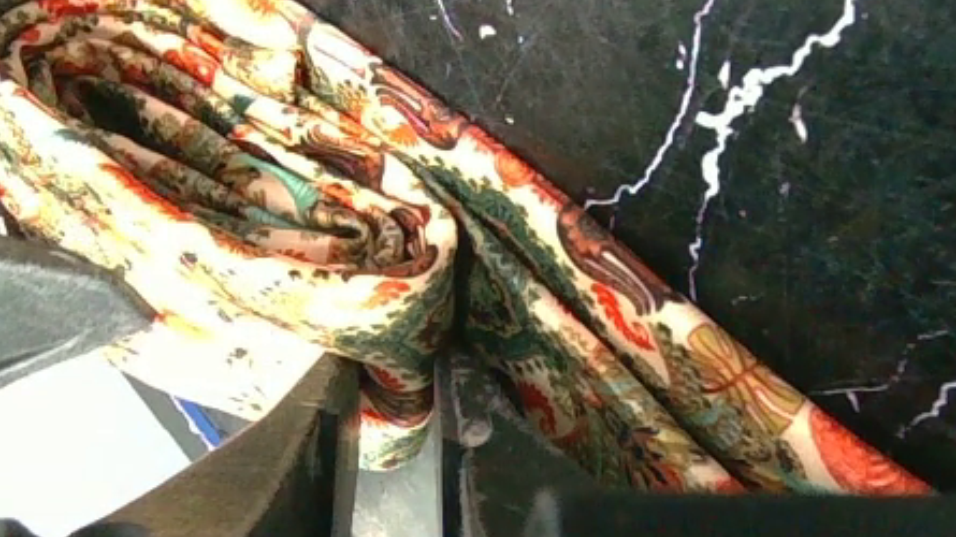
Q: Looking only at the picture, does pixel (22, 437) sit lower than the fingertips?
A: Yes.
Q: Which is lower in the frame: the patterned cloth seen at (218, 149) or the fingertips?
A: The fingertips are lower in the frame.
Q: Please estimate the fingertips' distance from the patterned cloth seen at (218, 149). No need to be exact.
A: Right now, the patterned cloth seen at (218, 149) is 4 cm from the gripper tips.
